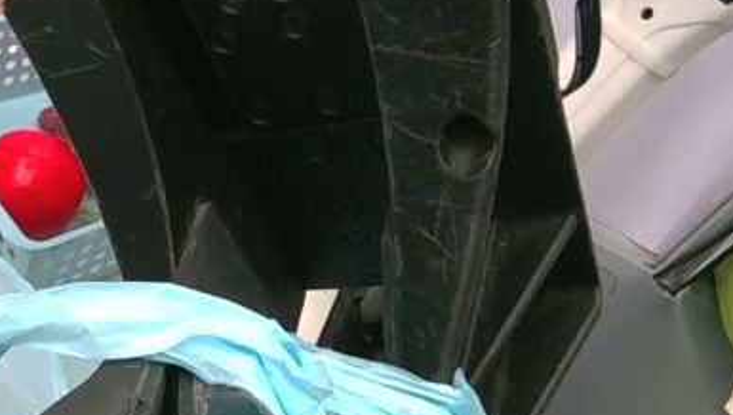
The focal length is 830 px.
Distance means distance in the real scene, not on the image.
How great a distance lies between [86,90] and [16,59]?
1.785ft

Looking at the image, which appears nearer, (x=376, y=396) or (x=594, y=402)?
(x=376, y=396)

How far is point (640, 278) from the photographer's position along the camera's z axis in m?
0.869

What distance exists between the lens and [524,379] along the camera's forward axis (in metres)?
0.165

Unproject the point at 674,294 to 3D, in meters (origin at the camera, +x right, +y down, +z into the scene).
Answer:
(0.297, 0.087, 0.877)

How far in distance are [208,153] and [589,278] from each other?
8.1 centimetres

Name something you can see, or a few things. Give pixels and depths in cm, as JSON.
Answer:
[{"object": "twisted bag handle", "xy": [261, 355], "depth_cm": 10.5}, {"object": "red fruit", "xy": [33, 179], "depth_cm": 52.3}]

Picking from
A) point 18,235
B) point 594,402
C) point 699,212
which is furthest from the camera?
point 699,212

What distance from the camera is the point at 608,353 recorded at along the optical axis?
2.519 feet

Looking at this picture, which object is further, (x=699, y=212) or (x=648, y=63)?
(x=699, y=212)

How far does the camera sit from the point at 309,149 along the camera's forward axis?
0.167 metres

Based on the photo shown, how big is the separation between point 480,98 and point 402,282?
0.031 metres

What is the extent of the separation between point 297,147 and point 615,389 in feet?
2.088

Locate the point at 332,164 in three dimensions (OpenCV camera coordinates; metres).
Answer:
(-0.008, -0.009, 0.169)

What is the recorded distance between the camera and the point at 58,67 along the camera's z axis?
0.473 feet

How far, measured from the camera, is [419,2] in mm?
125

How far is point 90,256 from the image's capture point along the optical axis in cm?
52.4

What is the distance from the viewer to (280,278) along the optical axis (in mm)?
181
